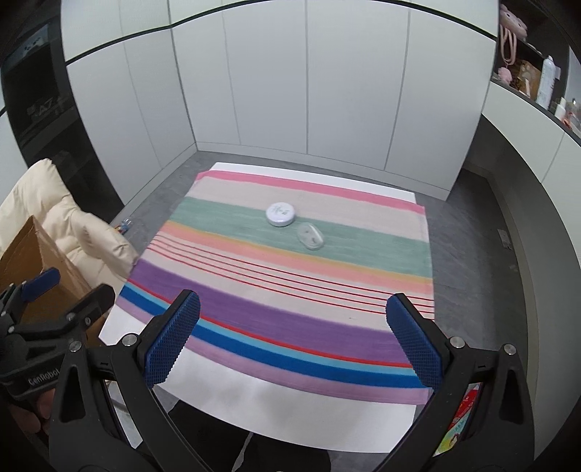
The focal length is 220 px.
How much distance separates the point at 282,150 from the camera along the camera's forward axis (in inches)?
53.47

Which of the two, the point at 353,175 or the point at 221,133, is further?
the point at 221,133

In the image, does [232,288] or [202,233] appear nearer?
[232,288]

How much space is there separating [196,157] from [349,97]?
1163 millimetres

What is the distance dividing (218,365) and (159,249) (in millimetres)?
264

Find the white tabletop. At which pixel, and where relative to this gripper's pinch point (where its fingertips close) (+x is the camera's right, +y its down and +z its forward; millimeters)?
(291, 410), offset (-2, 206, 98)

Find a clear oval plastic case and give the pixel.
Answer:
(311, 236)

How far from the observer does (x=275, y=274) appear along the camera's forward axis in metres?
0.37

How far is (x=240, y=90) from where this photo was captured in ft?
3.68

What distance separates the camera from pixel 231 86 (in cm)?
111.0

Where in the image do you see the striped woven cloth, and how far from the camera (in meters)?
(291, 291), 0.349 meters

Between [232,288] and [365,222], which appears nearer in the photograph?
[232,288]

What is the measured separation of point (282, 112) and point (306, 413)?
4.292ft

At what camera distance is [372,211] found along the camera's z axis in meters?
0.46

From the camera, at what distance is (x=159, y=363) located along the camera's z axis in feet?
0.21

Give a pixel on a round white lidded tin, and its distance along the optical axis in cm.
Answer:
(280, 213), 43.9 cm

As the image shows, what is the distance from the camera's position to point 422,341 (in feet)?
0.23

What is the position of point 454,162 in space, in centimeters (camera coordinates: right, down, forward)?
(89.5, -36.7, 95.3)

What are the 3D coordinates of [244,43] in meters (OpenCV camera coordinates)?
(-0.252, -0.999, 0.876)

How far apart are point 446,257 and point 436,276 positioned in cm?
13.7

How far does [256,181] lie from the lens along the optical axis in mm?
537
